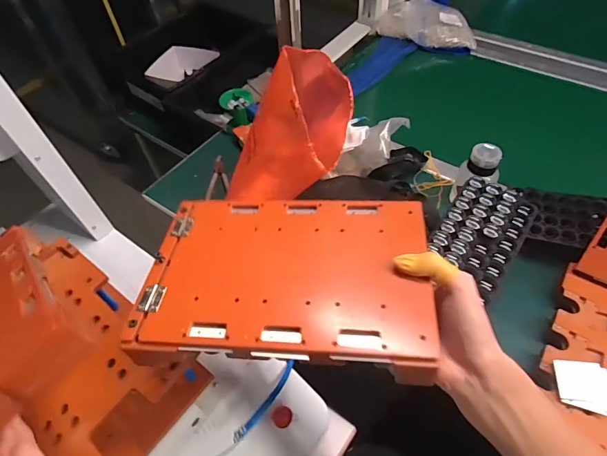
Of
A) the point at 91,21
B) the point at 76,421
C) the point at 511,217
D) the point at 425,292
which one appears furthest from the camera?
the point at 91,21

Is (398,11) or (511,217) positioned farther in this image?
(398,11)

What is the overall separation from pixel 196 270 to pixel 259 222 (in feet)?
0.248

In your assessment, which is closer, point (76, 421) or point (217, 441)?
point (76, 421)

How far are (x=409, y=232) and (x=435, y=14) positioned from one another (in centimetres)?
90.5

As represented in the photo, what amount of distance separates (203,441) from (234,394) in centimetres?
6.8

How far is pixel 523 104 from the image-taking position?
4.364ft

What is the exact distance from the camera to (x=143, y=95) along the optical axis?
1.280m

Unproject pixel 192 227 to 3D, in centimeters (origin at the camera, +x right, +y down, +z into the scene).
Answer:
(-11.1, 0.0, 38.8)

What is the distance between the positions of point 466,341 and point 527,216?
0.951ft

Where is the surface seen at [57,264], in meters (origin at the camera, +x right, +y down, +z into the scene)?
(-0.323, 0.047, 0.510)

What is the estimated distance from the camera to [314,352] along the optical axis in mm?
291

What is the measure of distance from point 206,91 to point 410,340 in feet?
3.620

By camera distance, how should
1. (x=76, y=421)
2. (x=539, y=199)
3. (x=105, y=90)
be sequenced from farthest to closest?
(x=105, y=90), (x=539, y=199), (x=76, y=421)

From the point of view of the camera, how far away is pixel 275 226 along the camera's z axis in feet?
1.233

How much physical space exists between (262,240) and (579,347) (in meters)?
0.441

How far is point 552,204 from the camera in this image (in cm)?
62.1

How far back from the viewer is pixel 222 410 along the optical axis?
1.747 ft

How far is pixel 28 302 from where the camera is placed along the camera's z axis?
1.041 ft

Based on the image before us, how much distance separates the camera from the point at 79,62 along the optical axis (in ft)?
5.502

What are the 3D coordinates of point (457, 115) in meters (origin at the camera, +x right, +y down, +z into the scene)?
(0.658, -0.481, 1.658)

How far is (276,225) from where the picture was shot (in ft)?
1.238

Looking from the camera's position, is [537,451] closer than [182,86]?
Yes
